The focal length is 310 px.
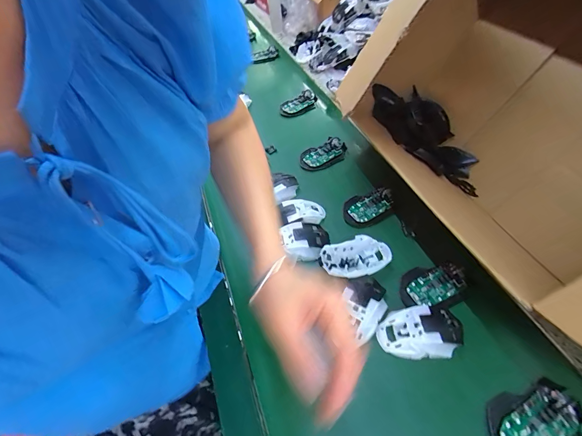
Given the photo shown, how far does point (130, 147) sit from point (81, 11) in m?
0.074

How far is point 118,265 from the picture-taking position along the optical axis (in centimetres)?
21.1

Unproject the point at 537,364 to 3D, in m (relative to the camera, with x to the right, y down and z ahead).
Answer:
(0.323, 0.192, 0.405)

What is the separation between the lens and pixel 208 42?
0.221 metres

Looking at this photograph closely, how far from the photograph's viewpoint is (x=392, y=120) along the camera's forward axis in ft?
2.143

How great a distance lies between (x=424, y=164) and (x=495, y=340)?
1.046ft

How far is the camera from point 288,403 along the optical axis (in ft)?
1.400

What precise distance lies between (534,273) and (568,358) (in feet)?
0.432

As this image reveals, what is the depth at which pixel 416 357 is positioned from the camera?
41.8 cm

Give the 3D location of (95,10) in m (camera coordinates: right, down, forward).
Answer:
(-0.104, -0.110, 0.164)

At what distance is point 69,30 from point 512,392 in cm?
55.1

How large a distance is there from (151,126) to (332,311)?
19.0 cm

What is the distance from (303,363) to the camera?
23.4 cm

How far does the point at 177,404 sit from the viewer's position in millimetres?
494

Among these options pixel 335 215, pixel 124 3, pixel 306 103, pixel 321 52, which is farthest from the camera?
pixel 321 52

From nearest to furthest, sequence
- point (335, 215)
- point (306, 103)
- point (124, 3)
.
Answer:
point (124, 3), point (335, 215), point (306, 103)

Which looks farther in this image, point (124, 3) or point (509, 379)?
point (509, 379)

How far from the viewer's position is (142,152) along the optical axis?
21.0 centimetres

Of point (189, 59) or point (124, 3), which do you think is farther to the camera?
point (189, 59)

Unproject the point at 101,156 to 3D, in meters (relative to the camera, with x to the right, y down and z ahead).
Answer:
(-0.116, -0.038, 0.188)

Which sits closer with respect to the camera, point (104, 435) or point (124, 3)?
point (124, 3)

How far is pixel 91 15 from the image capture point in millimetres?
163

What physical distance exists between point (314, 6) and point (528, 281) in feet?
3.324
